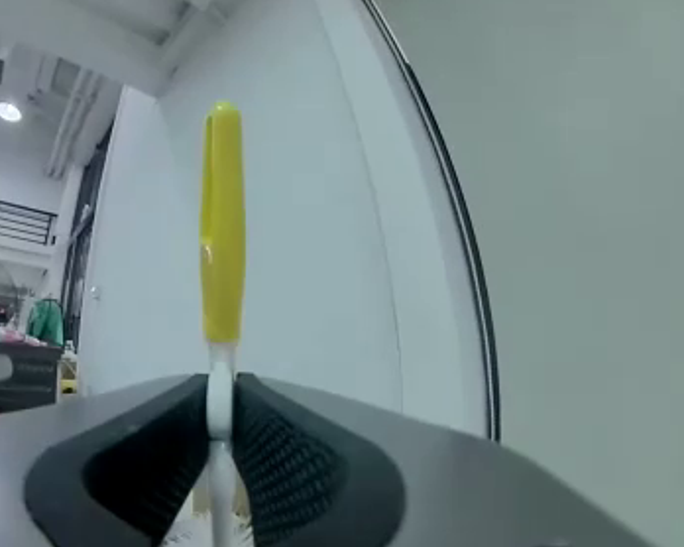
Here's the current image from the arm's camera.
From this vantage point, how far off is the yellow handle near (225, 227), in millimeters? 99
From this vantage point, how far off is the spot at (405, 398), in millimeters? 489
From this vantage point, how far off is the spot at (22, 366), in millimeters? 790
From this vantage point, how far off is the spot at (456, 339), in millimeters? 466
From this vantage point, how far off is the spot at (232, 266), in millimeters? 102
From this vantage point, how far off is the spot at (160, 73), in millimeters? 1235
